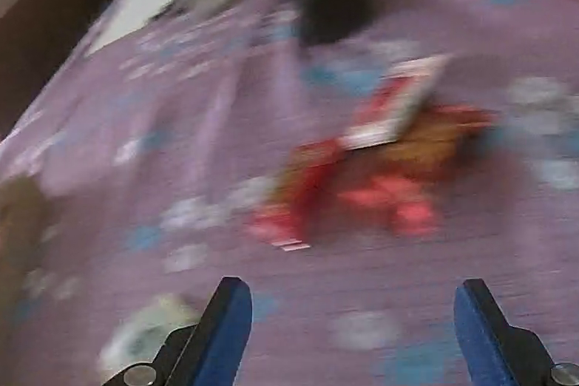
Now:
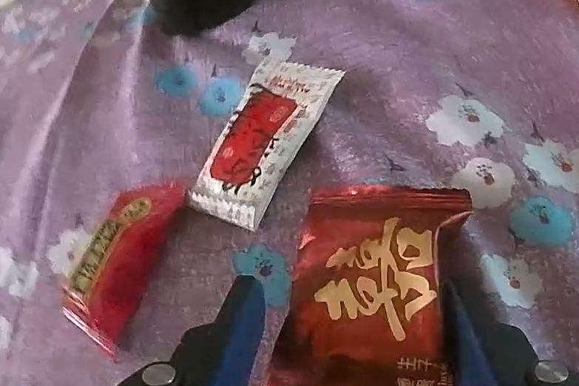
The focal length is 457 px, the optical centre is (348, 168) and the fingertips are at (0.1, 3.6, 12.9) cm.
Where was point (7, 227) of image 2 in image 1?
[186, 185]
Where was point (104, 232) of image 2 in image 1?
[282, 174]
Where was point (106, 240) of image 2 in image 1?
[285, 179]
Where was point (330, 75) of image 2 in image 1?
[438, 64]
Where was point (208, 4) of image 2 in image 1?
[340, 20]
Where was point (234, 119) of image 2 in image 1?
[376, 94]
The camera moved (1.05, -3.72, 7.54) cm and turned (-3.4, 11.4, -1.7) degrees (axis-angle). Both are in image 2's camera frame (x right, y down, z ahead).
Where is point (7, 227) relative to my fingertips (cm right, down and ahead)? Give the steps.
In image 1: (186, 185)
Lens distortion: too large to triangulate
Depth by eye ≈ 17.2 cm
Right of the camera ≈ -16.3 cm
Down from the camera ≈ 2.8 cm
From the fingertips = (right, down, depth) − fingertips = (-16.3, 2.8, 17.2) − (0.1, 3.6, 12.9) = (-16.4, -0.8, 4.3) cm
Between the fingers? no
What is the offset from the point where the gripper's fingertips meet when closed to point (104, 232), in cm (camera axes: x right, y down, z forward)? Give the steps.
In image 1: (282, 174)
Lens distortion: too large to triangulate
Depth by eye ≈ 14.1 cm
Right of the camera ≈ -8.4 cm
Down from the camera ≈ 2.2 cm
From the fingertips = (right, down, depth) − fingertips = (-8.4, 2.2, 14.1) − (0.1, 3.6, 12.9) = (-8.5, -1.4, 1.2) cm
Between the fingers? no
